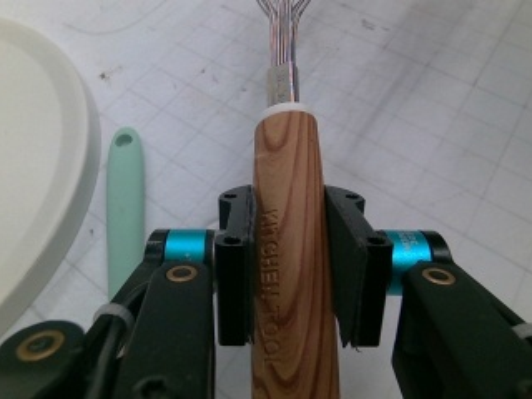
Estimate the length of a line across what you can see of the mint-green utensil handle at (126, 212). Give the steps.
Physical span ~ 1.5 cm
Edges: (107, 212), (143, 212)
Span in the image = 143 - 107 = 36 px
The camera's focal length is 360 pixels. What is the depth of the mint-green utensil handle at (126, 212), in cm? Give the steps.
Depth = focal length * physical span / span in the image = 360 * 1.5 / 36 = 15.0 cm
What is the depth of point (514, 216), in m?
0.144
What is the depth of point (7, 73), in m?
0.177
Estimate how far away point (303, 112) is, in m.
0.095
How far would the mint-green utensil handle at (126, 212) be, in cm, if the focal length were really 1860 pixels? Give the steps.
Depth = focal length * physical span / span in the image = 1860 * 1.5 / 36 = 77.5 cm
